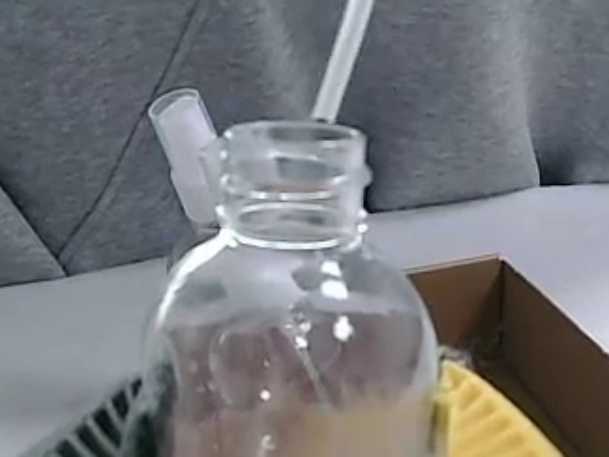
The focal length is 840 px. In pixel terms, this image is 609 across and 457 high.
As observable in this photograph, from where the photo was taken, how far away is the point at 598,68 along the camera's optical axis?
1.485ft

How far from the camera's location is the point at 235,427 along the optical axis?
9.9cm

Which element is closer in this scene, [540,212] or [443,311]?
[443,311]

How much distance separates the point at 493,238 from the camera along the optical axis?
474mm

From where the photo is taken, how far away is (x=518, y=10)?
422 millimetres

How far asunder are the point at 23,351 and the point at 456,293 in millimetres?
211

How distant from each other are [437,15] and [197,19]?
0.386ft

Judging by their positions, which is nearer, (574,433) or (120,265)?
(574,433)

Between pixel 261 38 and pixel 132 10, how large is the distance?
0.061 metres

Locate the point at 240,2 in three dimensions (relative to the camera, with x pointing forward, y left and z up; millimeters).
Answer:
(378, 29, 102)

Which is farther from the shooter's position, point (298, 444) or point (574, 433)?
point (574, 433)

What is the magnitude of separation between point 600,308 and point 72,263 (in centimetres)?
27.2

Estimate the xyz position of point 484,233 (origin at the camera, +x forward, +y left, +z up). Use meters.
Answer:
(0.481, -0.101, -0.003)

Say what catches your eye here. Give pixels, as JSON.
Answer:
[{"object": "bottle", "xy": [291, 300]}]

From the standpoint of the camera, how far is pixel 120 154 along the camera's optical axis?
0.419m

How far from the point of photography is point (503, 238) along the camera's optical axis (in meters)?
0.474

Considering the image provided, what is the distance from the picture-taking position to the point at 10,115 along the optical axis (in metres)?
0.396

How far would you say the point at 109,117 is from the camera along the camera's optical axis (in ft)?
1.333
